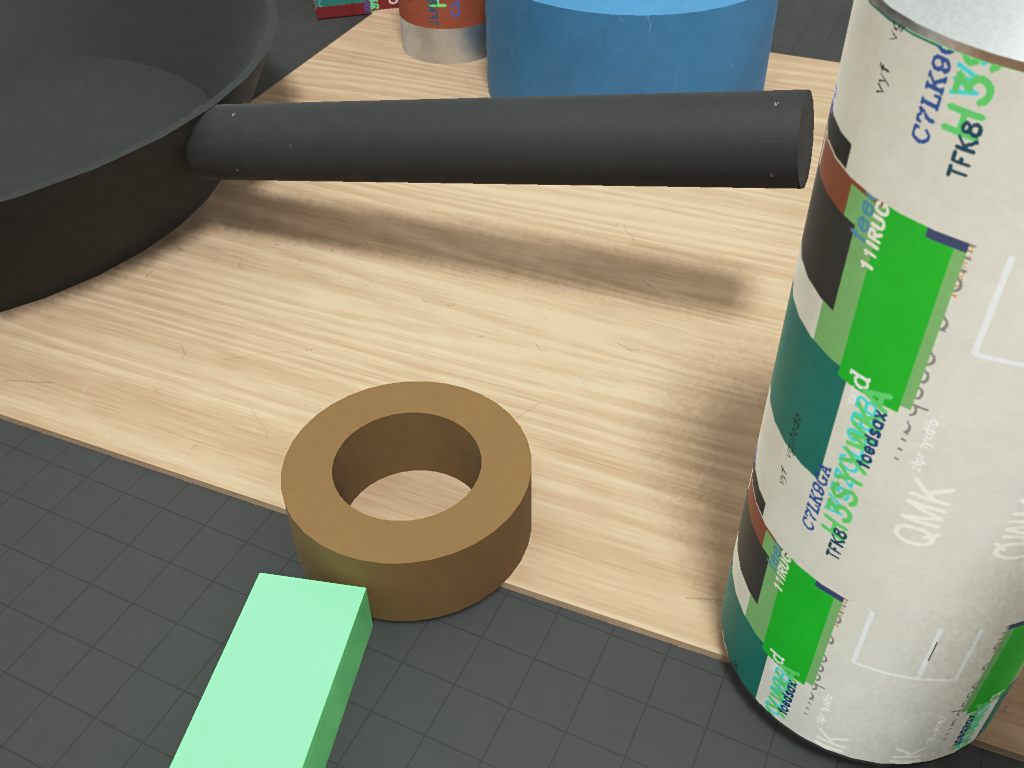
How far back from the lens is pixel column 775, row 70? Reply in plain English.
The scene depth at pixel column 775, row 70 is 399 mm.
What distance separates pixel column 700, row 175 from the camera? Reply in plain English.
The scene depth at pixel column 700, row 175 is 222 mm.
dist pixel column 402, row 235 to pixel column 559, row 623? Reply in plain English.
A straight line from pixel column 402, row 235 to pixel column 559, row 623 would be 152 mm long.
